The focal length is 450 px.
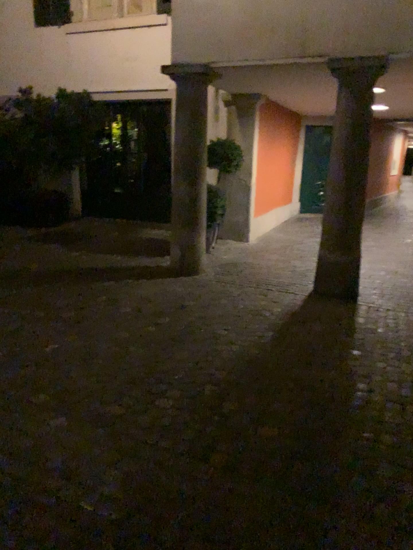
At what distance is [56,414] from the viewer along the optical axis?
2.44 metres

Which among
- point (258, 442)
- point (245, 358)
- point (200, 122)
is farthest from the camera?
point (200, 122)

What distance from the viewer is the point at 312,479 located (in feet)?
6.76

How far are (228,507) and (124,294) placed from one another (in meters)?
2.75

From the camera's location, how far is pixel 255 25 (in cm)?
404

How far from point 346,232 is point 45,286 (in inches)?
118

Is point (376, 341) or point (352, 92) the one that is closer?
point (376, 341)

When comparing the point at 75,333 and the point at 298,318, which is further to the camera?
the point at 298,318

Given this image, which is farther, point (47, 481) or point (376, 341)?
point (376, 341)

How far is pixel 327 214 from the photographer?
453 centimetres

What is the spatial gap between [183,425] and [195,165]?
323cm

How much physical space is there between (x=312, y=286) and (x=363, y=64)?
2176mm

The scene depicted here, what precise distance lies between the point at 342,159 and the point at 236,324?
190 centimetres

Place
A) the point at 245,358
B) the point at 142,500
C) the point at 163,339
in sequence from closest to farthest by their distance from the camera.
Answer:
the point at 142,500, the point at 245,358, the point at 163,339

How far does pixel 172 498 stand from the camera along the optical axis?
189 cm

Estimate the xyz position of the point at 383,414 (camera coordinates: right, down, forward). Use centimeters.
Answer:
(100, 82, 256)

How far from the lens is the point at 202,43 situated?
15.0ft

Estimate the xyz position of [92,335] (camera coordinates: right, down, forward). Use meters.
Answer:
(-0.86, 0.50, 3.43)

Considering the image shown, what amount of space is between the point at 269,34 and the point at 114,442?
3716 mm

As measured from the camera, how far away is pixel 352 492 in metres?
1.99

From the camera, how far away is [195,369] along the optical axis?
3004 millimetres

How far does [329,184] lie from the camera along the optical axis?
447 cm

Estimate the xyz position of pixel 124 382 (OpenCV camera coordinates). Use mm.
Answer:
(-499, 702, 2801)
